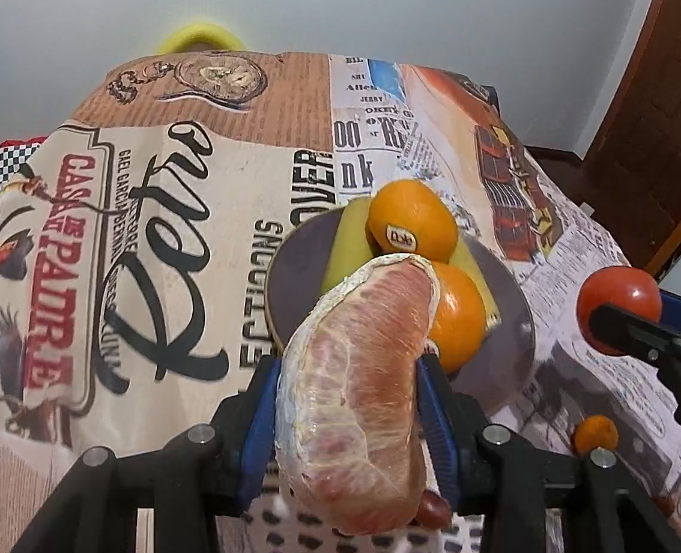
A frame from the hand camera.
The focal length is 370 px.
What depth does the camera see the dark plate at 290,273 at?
9.8 in
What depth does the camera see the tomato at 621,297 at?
5.4 in
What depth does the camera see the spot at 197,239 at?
10.7 in
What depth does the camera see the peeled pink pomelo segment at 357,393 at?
3.9 in
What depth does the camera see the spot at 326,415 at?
3.7 in
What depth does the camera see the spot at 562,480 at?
2.4 in
